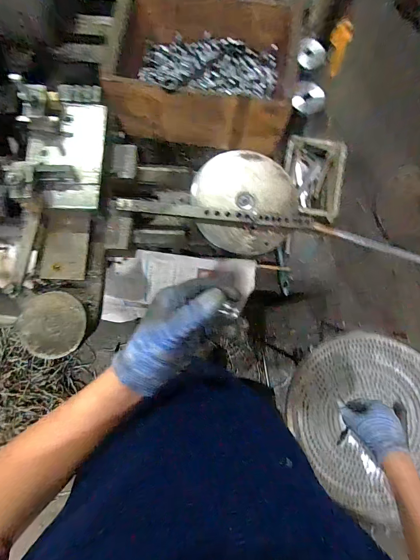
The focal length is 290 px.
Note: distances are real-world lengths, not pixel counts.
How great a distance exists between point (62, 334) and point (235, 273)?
1.132 ft

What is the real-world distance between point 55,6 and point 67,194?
1.430 feet

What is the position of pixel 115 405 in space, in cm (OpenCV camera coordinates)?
(-9.2, 12.2, 28.5)

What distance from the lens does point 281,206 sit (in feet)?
1.676

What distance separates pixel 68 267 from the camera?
0.474 meters

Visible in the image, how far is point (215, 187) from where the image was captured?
1.731 ft

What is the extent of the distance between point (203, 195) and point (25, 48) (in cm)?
47.4

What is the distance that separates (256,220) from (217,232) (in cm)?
7.1

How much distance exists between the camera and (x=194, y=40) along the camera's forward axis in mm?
652

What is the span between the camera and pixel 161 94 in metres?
0.578

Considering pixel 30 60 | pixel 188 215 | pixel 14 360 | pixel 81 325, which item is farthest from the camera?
pixel 14 360

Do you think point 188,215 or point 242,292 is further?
point 242,292

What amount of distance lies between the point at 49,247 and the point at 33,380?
936 millimetres

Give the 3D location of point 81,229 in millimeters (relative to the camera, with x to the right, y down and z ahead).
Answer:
(-213, -84, 485)

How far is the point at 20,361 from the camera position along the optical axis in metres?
1.169

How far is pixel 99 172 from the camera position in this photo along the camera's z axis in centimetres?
45.7

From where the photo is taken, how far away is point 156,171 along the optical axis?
1.730ft

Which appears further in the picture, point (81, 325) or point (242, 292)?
point (242, 292)

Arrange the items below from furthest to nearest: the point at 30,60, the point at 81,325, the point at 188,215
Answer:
the point at 30,60, the point at 188,215, the point at 81,325

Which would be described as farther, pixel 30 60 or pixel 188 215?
pixel 30 60

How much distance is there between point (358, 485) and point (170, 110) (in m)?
0.883

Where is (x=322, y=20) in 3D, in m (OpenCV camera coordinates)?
(0.261, -0.600, 0.677)

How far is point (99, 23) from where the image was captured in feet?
2.046
